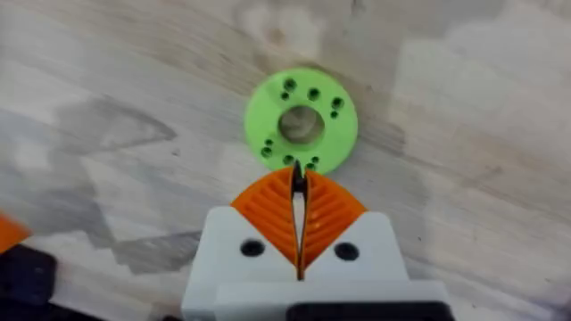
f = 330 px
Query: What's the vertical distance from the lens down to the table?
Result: 26 cm.
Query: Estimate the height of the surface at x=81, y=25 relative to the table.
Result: 0 cm.
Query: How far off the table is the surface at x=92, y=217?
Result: 0 cm.
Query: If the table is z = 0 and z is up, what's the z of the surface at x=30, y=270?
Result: 2 cm.
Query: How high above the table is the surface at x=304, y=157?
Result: 2 cm.
